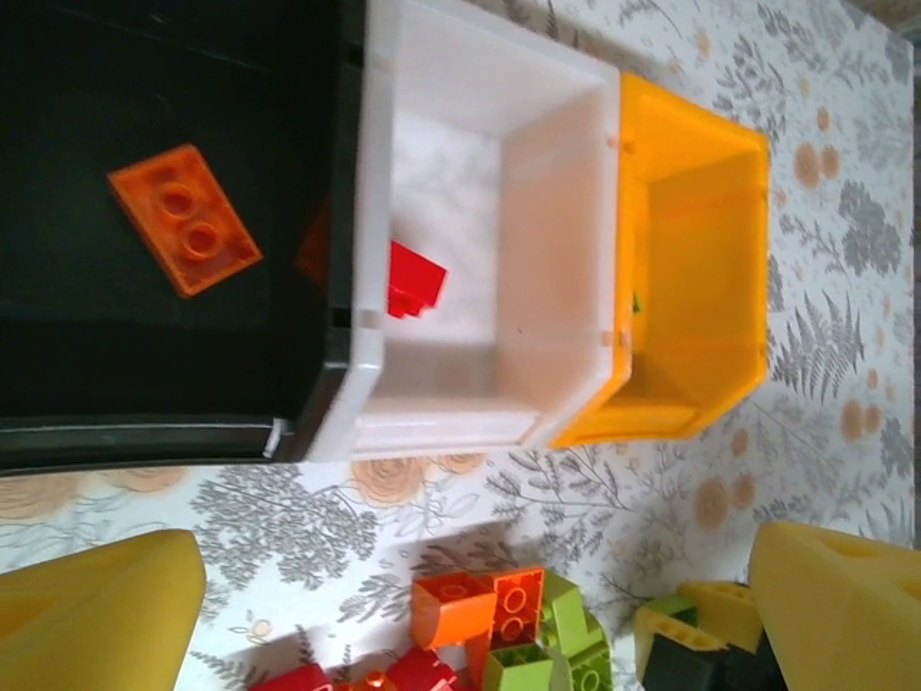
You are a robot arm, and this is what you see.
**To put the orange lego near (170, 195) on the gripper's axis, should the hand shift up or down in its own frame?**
up

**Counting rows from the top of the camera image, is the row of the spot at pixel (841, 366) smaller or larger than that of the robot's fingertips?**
smaller

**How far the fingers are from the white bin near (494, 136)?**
10.3 inches

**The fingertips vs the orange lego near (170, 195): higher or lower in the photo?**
lower

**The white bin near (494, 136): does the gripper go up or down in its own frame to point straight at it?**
up

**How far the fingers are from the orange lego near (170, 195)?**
7.2 inches

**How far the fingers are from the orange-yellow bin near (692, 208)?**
12.2 inches

